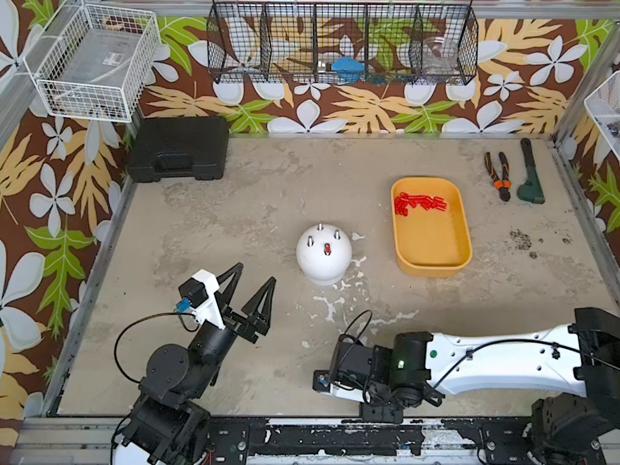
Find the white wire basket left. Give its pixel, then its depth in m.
(98, 62), 0.870 m
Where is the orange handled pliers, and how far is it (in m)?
(503, 185), 1.109 m
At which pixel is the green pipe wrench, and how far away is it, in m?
(531, 190), 1.099 m
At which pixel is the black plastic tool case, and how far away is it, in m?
(196, 147), 1.204 m
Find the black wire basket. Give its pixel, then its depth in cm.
(299, 35), 99.6 cm
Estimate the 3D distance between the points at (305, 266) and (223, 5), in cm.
57.6
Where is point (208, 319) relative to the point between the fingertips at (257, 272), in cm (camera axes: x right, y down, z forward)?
-6.2, 5.4, -7.4
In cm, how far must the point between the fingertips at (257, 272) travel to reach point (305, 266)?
18.7
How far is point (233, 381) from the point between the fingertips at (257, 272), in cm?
25.5
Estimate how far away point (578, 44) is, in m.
1.04
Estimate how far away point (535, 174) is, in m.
1.14
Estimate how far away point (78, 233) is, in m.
0.96
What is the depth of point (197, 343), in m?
0.66
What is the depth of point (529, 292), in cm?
94.0
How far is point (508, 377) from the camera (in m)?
0.48
